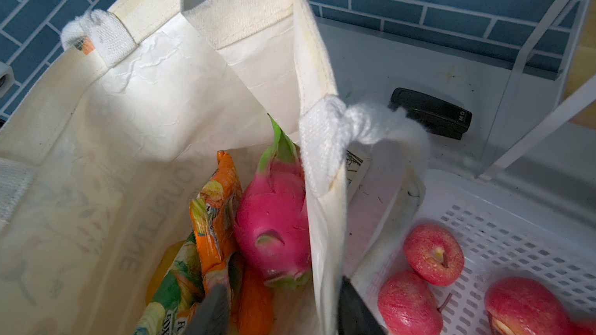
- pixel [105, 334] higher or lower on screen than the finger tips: lower
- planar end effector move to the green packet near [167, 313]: left 7.3 cm, then down 9.1 cm
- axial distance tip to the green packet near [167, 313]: 5.2 cm
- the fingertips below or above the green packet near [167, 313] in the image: above
